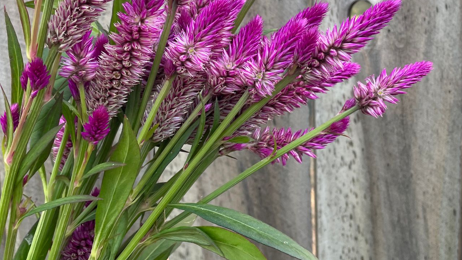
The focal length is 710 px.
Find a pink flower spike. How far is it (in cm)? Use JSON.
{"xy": [388, 87], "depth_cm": 46.3}
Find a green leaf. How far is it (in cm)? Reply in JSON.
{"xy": [255, 232], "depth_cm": 44.4}
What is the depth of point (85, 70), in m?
0.441
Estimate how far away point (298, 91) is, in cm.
46.0
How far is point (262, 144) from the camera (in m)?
0.497
